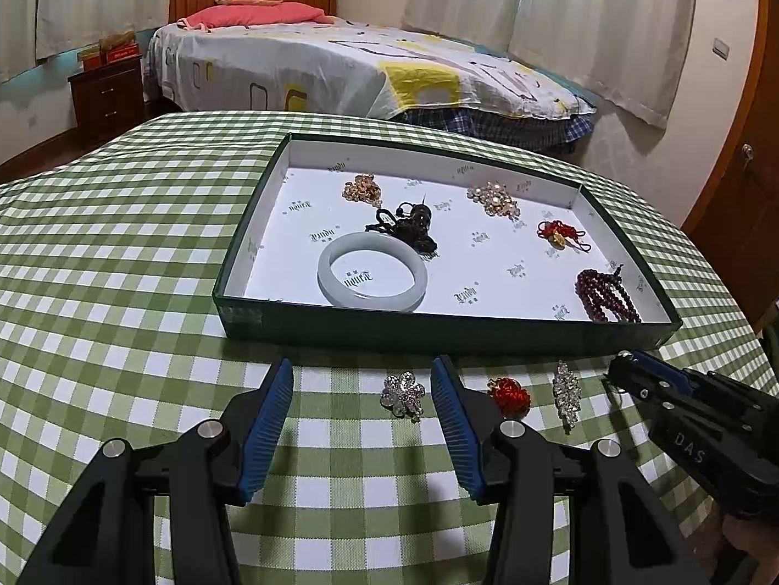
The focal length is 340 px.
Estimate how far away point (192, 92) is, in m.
1.113
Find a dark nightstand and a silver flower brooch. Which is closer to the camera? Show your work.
Dark nightstand: at (106, 95), depth ≈ 130.8 cm
Silver flower brooch: at (404, 395), depth ≈ 15.6 cm
Depths: 15.6 < 130.8
Closer to the camera: silver flower brooch
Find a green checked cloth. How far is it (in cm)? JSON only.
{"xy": [87, 254], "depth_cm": 20.0}
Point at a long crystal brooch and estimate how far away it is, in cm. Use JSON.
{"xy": [567, 393], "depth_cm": 16.5}
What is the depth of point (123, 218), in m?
0.235
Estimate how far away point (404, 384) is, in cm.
15.8
